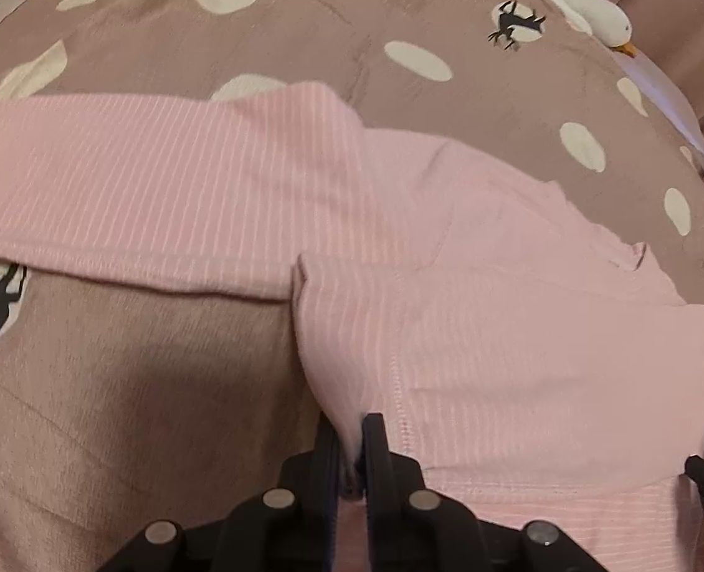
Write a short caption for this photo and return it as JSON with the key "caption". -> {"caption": "A black gripper holding the edge of a pink striped garment"}
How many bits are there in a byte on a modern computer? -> Eight bits
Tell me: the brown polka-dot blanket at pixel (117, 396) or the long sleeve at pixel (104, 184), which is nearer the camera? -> brown polka-dot blanket
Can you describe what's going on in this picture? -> A black two-fingered gripper is pinching part of a pink striped garment that lies on a brown spotted cloth.
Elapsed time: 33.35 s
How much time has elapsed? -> The elapsed time is 33.35 seconds.
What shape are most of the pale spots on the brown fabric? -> Most of the pale spots are oval.
